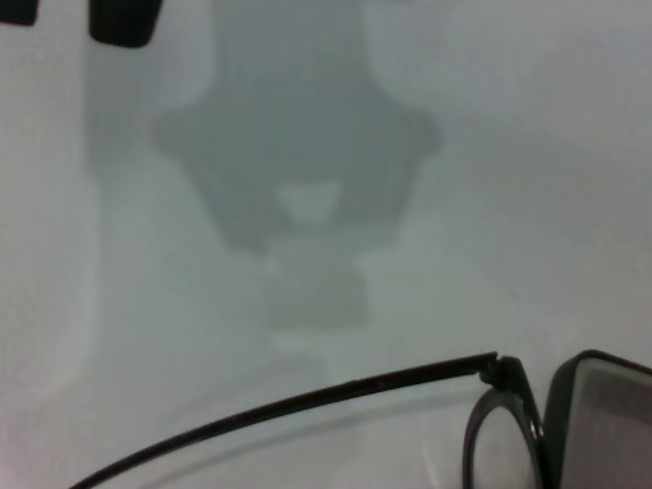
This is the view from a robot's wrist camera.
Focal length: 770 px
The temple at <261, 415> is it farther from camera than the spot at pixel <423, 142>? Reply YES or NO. NO
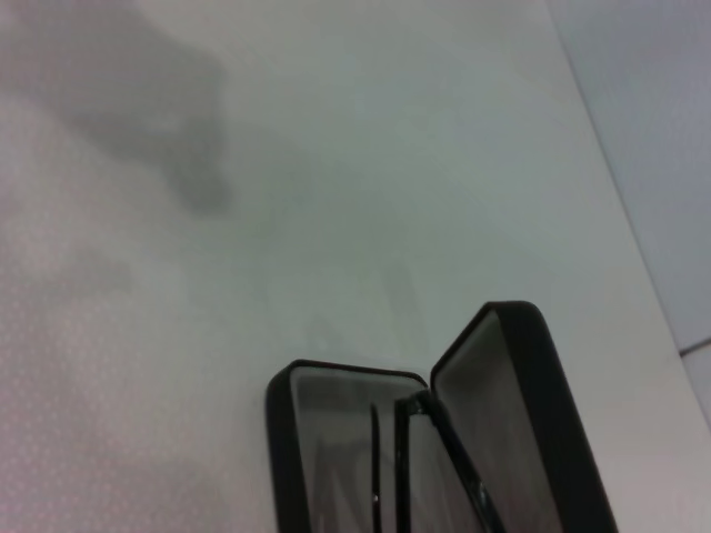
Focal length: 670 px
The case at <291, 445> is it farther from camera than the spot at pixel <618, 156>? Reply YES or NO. NO
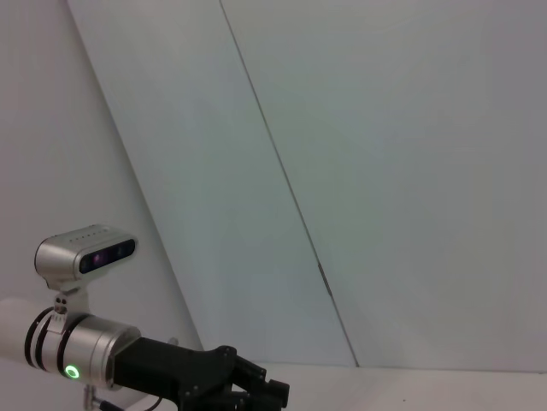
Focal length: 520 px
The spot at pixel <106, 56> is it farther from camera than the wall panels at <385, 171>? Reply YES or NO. YES
